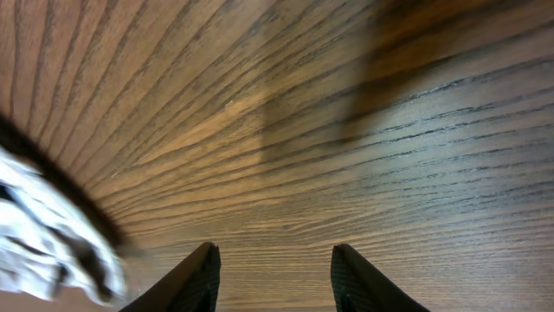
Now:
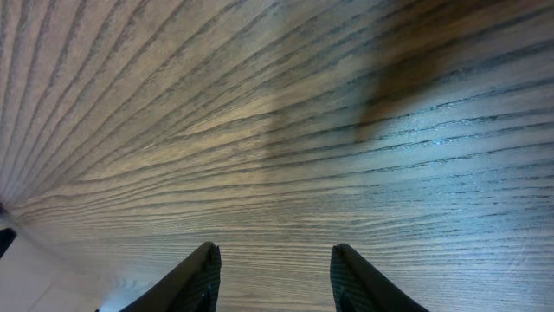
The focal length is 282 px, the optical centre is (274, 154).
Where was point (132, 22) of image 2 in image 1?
[76, 84]
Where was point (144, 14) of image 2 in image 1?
[83, 78]
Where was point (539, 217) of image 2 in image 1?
[411, 212]
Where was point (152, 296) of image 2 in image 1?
on the gripper
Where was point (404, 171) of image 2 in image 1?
[303, 183]
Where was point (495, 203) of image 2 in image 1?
[377, 204]
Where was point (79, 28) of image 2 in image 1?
[39, 89]
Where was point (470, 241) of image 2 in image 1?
[374, 236]
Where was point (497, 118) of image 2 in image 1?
[348, 140]
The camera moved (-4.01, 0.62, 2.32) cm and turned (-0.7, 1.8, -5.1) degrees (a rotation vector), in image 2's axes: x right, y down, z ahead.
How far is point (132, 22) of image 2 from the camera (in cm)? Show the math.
In image 1: (76, 84)
Lens distortion: small
Without the rotation = (76, 84) rotated by (0.7, -1.8, 5.1) degrees = (69, 60)
Parallax in x = 69 − 132 = -63 px
Pixels from centre = 69 − 274 = -205 px
Depth = (focal length × move right − pixels from centre × move ahead) / parallax = (282 × (-4.01) − (-205) × 2.32) / (-63) = (-1130.82 − (-475.6)) / (-63) = -655.22 / (-63) = 10.4 cm
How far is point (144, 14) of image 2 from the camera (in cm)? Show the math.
In image 1: (83, 78)
Lens distortion: small
Without the rotation = (83, 78) rotated by (0.7, -1.8, 5.1) degrees = (77, 55)
Parallax in x = 77 − 144 = -67 px
Pixels from centre = 77 − 274 = -197 px
Depth = (focal length × move right − pixels from centre × move ahead) / parallax = (282 × (-4.01) − (-197) × 2.32) / (-67) = (-1130.82 − (-457.04)) / (-67) = -673.78 / (-67) = 10.1 cm
